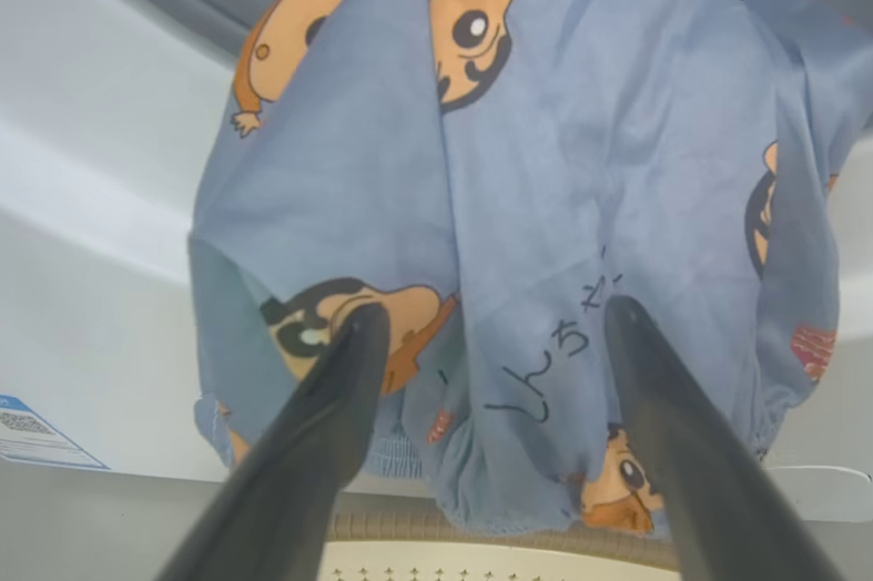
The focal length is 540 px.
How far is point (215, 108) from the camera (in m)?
0.14
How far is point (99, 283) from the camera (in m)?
0.17
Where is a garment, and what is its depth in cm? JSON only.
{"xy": [544, 119], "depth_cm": 11.0}
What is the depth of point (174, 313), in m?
0.18
